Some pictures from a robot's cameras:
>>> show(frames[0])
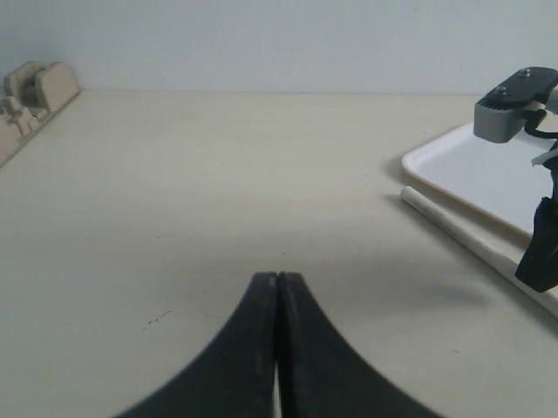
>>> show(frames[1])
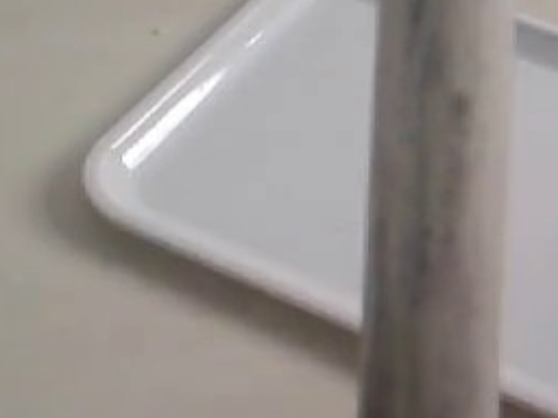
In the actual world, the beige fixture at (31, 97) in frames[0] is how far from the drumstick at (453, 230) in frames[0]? 550 millimetres
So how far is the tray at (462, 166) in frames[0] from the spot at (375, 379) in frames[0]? 465 millimetres
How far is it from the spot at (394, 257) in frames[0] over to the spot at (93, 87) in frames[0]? 539 millimetres
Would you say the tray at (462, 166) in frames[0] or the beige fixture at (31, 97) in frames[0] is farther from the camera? the beige fixture
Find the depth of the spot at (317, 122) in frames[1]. 435 millimetres
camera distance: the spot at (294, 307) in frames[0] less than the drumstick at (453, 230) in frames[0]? yes
